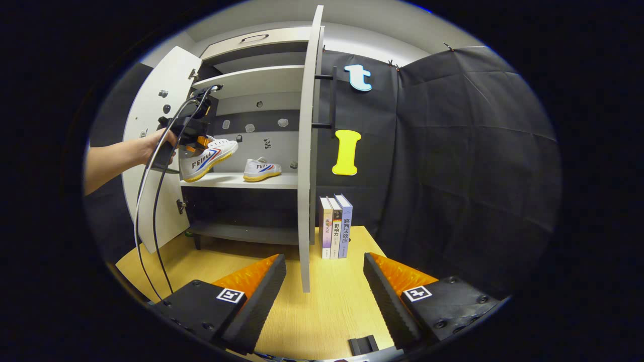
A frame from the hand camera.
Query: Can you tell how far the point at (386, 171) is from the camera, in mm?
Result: 1064mm or so.
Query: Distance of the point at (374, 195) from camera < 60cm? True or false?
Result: False
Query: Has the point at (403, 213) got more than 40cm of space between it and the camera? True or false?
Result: True
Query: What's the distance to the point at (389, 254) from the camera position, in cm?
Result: I'd say 102cm.
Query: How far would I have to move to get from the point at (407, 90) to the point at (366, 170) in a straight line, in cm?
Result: Just about 77cm.
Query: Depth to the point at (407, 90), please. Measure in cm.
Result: Roughly 85cm.
